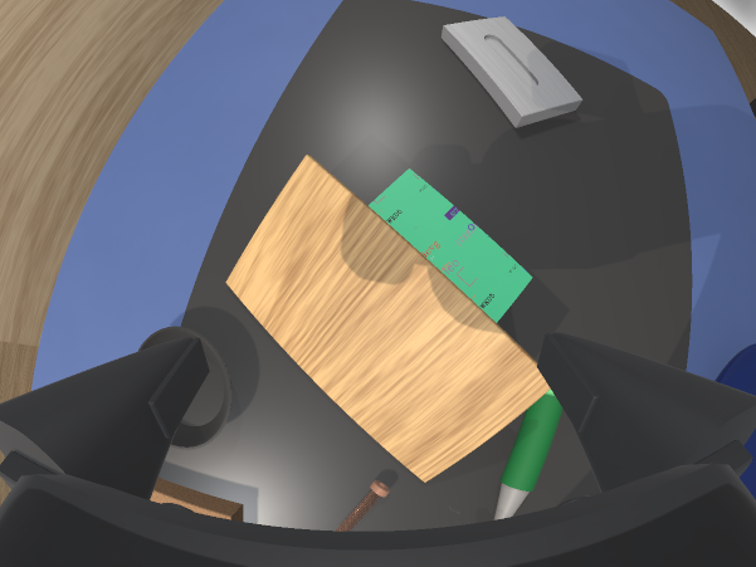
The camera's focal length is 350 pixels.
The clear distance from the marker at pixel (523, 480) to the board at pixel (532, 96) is 14.9 cm.
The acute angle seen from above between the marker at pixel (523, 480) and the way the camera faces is 21 degrees.
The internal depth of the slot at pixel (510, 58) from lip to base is 0.3 cm.
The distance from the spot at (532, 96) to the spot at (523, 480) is 22.1 cm.
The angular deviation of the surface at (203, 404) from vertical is 90 degrees.
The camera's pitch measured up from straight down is 12 degrees.
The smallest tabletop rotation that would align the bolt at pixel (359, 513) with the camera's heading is 37 degrees.
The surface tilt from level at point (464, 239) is 0 degrees.
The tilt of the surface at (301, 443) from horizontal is 0 degrees.
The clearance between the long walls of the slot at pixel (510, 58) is 1.4 cm.
